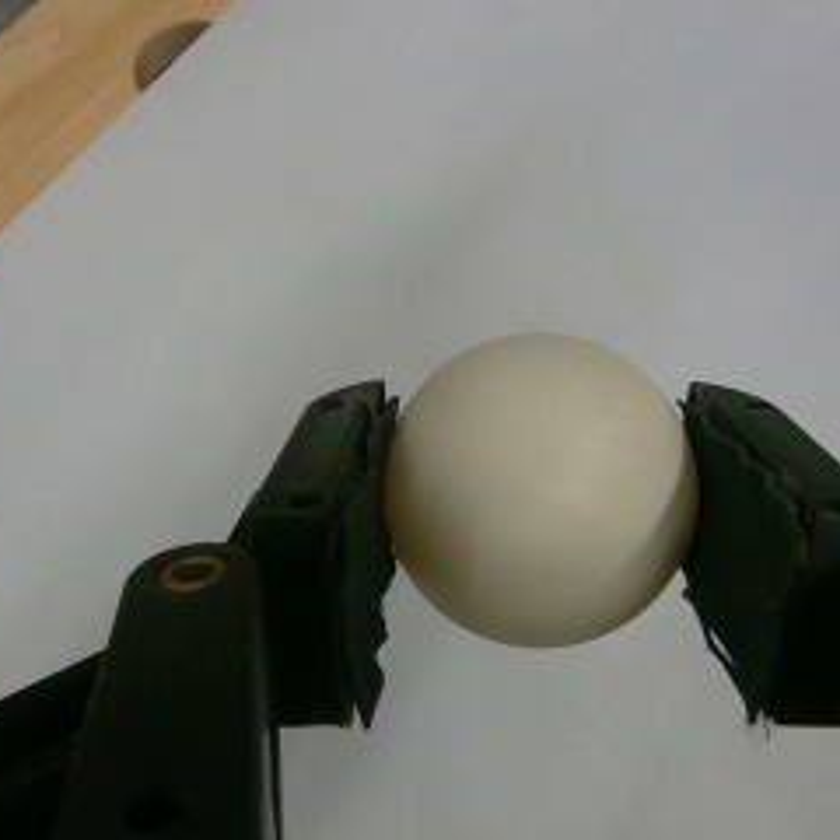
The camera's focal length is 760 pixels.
What would you say the width of the ball is in m?
0.038

In this picture, how far from the camera is the ball in m?
0.085

